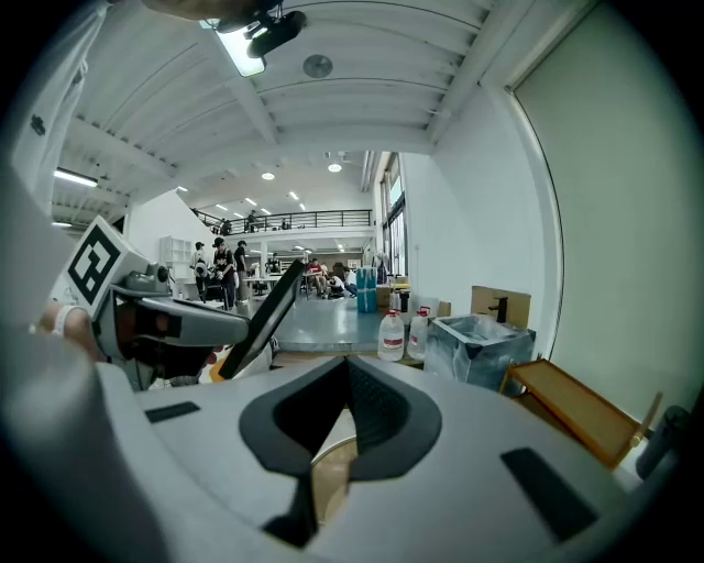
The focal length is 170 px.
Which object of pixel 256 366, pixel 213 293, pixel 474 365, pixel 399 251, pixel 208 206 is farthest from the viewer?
pixel 208 206

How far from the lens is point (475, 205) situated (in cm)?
118.2

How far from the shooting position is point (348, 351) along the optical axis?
1837mm

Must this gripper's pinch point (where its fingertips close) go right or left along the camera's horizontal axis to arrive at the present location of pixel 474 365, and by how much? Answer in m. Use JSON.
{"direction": "right", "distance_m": 0.593}

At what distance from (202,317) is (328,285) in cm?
499.5

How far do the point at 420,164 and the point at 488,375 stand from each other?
104.70 inches

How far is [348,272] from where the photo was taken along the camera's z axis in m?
4.802

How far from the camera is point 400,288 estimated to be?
9.628 feet

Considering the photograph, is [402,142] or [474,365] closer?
[474,365]

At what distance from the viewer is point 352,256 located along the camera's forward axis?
743.4cm

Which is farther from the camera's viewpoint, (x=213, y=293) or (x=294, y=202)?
(x=294, y=202)

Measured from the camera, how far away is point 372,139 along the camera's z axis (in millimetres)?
1588

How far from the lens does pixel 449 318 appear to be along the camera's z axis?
3.523 ft

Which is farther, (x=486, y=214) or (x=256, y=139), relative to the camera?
(x=256, y=139)

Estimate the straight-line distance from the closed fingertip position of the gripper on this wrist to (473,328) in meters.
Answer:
1.367

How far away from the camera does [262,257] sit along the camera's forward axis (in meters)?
6.562

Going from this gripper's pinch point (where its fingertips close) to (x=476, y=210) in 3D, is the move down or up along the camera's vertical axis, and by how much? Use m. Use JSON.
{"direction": "up", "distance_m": 0.631}

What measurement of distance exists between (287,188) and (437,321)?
7.192 m

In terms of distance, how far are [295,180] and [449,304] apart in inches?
273.17

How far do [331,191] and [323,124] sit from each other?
516.6cm

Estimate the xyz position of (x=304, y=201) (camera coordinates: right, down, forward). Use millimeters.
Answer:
(-1985, -3146, 6397)

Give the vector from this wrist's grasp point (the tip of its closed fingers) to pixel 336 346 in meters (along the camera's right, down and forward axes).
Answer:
(-0.179, 0.750, 1.732)

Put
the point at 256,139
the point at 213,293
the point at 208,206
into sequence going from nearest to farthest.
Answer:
1. the point at 256,139
2. the point at 213,293
3. the point at 208,206

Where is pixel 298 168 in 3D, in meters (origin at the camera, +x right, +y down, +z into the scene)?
(-2.145, -4.376, 5.817)

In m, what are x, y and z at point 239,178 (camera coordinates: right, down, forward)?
(-4.767, -4.190, 5.626)

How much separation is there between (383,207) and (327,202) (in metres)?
2.320

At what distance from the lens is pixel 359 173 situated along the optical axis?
6118mm
